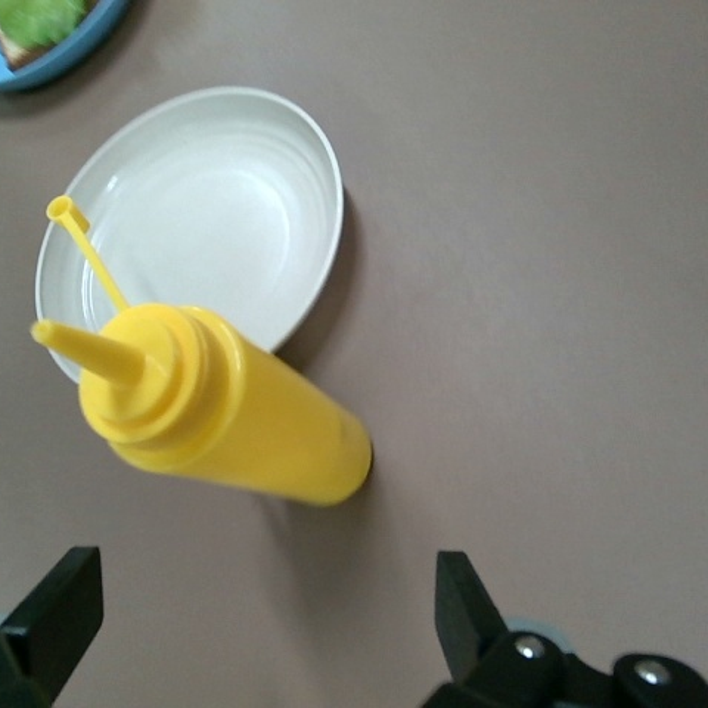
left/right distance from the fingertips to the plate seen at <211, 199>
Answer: left: 49 millimeters
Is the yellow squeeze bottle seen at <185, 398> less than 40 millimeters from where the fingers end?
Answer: no
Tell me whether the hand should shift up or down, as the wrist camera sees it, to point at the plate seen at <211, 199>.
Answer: up
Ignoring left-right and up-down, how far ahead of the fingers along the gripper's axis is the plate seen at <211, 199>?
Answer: 204 millimeters
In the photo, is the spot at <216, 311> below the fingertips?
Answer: no
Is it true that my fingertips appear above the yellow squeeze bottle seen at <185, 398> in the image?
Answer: no
